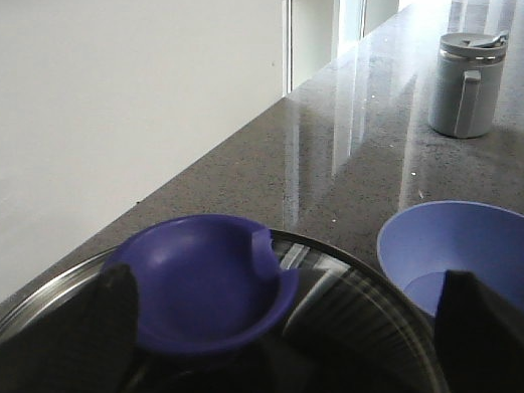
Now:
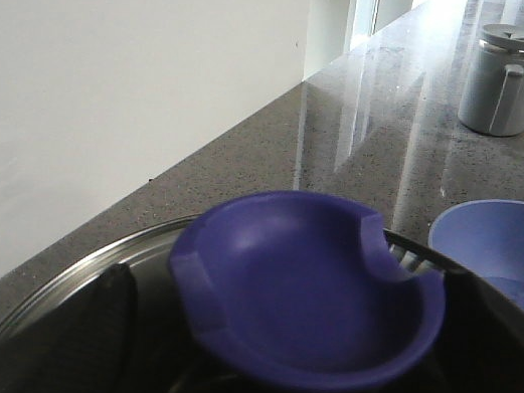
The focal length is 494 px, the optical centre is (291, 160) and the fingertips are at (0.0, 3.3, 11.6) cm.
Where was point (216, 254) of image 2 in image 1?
[138, 269]
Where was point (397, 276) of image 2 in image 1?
[273, 274]
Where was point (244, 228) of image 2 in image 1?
[162, 247]
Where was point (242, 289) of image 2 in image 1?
[153, 294]
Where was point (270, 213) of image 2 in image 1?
[182, 234]
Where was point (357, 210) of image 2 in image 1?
[249, 227]
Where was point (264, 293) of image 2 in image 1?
[169, 296]
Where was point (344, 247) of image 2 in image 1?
[238, 256]
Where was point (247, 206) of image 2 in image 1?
[165, 229]
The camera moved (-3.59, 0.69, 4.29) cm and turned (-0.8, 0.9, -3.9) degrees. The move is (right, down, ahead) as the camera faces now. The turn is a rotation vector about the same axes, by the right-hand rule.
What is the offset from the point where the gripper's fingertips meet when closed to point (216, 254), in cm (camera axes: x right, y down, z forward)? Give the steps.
In image 1: (138, 269)
Lens distortion: small
Corrected for the turn = (138, 269) rotated by (0.8, -0.9, 3.9) degrees = (123, 251)
Parallax in x = 123 - 216 = -93 px
Pixels from centre = 123 - 291 = -168 px
Depth = (focal length * move right - pixels from centre * move ahead) / parallax = (494 * (-3.59) - (-168) * 4.29) / (-93) = (-1773.46 - (-720.72)) / (-93) = -1052.74 / (-93) = 11.3 cm
Right of the camera = (x - centre x) * depth / focal length = (216 - 291) * 11.3 / 494 = -1.7 cm
Down from the camera = (y - centre y) * depth / focal length = (254 - 160) * 11.3 / 494 = 2.2 cm
Offset = (right, down, depth) - fingertips = (-1.7, 2.2, 11.3) - (0.0, 3.3, 11.6) = (-1.7, -1.1, -0.3) cm
Is that point where the fingertips would close? maybe
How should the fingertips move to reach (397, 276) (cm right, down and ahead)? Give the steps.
In image 1: (273, 274)
Lens distortion: small
Corrected for the turn = (273, 274) rotated by (0.8, -0.9, 3.9) degrees = (258, 265)
Parallax in x = 258 - 397 = -139 px
Pixels from centre = 258 - 291 = -33 px
Depth = (focal length * move right - pixels from centre * move ahead) / parallax = (494 * (-3.59) - (-33) * 4.29) / (-139) = (-1773.46 - (-141.57)) / (-139) = -1631.89 / (-139) = 11.7 cm
Right of the camera = (x - centre x) * depth / focal length = (397 - 291) * 11.7 / 494 = 2.5 cm
Down from the camera = (y - centre y) * depth / focal length = (276 - 160) * 11.7 / 494 = 2.7 cm
Offset = (right, down, depth) - fingertips = (2.5, 2.7, 11.7) - (0.0, 3.3, 11.6) = (2.5, -0.6, 0.1) cm
Is that point where the fingertips would close? maybe
